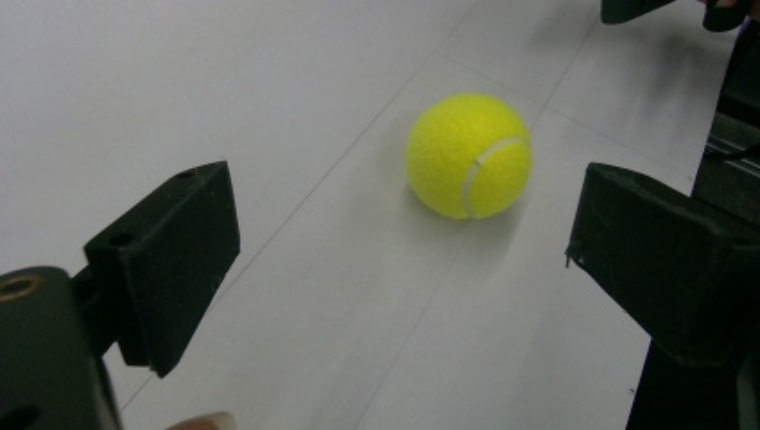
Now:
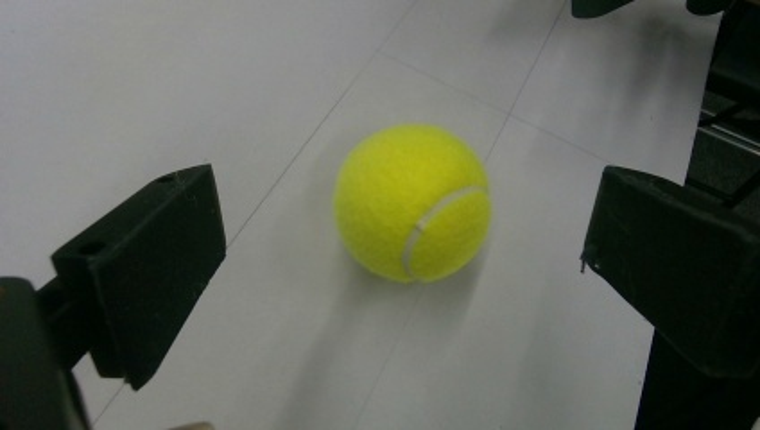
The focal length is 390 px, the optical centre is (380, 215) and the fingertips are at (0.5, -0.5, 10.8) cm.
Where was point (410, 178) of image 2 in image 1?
[472, 125]
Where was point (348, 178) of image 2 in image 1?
[422, 129]
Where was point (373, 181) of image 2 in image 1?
[444, 128]
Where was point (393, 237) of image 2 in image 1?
[457, 170]
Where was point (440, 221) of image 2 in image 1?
[494, 158]
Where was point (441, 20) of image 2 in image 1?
[489, 29]
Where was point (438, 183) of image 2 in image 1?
[493, 131]
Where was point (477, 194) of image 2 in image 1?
[522, 144]
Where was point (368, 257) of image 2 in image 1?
[435, 189]
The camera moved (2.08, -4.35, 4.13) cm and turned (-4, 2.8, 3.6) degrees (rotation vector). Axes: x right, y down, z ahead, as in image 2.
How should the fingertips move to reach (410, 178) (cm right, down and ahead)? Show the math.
Same point in image 1: (472, 125)
Lens distortion: small
Corrected for the turn = (472, 125) rotated by (4, -2.8, -3.6) degrees = (447, 92)
Shift in y = 92 − 178 = -86 px
Pixels from centre = 92 − 215 = -123 px
Depth = (focal length × move down − pixels from centre × move ahead) / shift = (390 × (-4.35) − (-123) × 4.13) / (-86) = (-1696.5 − (-507.99)) / (-86) = -1188.51 / (-86) = 13.8 cm
Right of the camera = (x − centre x) × depth / focal length = (410 − 380) × 13.8 / 390 = 1.1 cm
Down from the camera = (y − centre y) × depth / focal length = (178 − 215) × 13.8 / 390 = -1.3 cm
From the fingertips = (right, down, depth) − fingertips = (1.1, -1.3, 13.8) − (0.5, -0.5, 10.8) = (0.6, -0.8, 3.0) cm
Between the fingers? no
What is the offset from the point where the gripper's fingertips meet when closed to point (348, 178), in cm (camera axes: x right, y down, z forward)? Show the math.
Same point in image 1: (422, 129)
Lens distortion: small
Corrected for the turn = (422, 129) rotated by (4, -2.8, -3.6) degrees = (397, 98)
Shift in y = 98 − 178 = -80 px
Pixels from centre = 98 − 215 = -117 px
Depth = (focal length × move down − pixels from centre × move ahead) / shift = (390 × (-4.35) − (-117) × 4.13) / (-80) = (-1696.5 − (-483.21)) / (-80) = -1213.29 / (-80) = 15.2 cm
Right of the camera = (x − centre x) × depth / focal length = (348 − 380) × 15.2 / 390 = -1.2 cm
Down from the camera = (y − centre y) × depth / focal length = (178 − 215) × 15.2 / 390 = -1.4 cm
From the fingertips = (right, down, depth) − fingertips = (-1.2, -1.4, 15.2) − (0.5, -0.5, 10.8) = (-1.7, -0.9, 4.4) cm
Between the fingers? no
